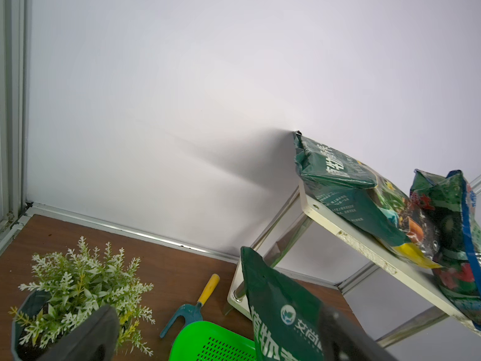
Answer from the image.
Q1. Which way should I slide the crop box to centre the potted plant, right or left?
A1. left

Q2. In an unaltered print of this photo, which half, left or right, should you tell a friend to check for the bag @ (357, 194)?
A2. right

